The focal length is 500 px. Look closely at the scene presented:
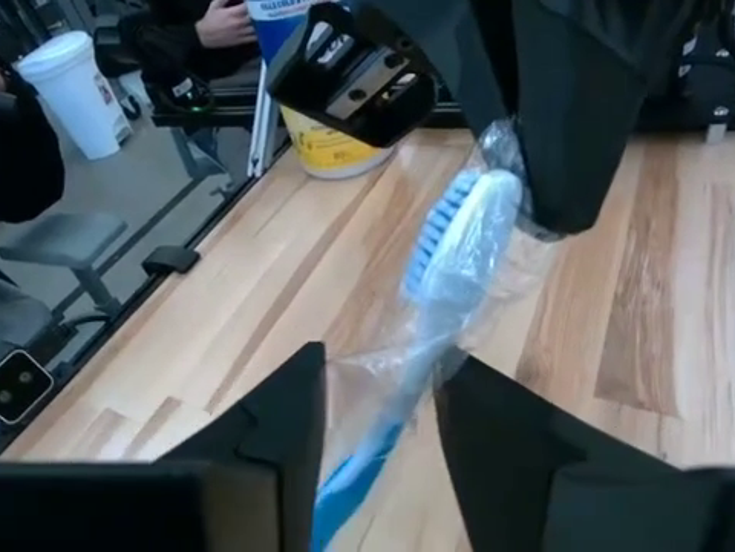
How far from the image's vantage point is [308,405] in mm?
76

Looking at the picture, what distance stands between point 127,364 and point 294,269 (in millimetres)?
155

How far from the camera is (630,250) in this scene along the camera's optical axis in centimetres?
35.8

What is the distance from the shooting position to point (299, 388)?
80mm

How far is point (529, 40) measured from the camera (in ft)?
0.317

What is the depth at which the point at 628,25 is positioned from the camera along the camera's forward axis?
10.1 cm

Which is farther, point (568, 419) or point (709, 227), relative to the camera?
point (709, 227)

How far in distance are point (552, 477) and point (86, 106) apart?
10.643 feet

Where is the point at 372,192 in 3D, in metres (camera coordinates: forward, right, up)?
(0.481, 0.004, 0.080)

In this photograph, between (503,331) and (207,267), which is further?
(207,267)

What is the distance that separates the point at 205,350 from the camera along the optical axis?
14.77 inches

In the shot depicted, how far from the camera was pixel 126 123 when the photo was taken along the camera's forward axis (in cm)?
303.6

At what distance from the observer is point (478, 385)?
8.4cm

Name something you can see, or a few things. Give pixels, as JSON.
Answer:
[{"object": "handle", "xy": [362, 466]}]

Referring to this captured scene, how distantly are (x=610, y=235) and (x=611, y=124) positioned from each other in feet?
1.000

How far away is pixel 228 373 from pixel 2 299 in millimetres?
606

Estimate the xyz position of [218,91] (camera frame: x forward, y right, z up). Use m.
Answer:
(0.725, -0.223, 0.274)

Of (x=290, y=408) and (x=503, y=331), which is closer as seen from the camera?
(x=290, y=408)
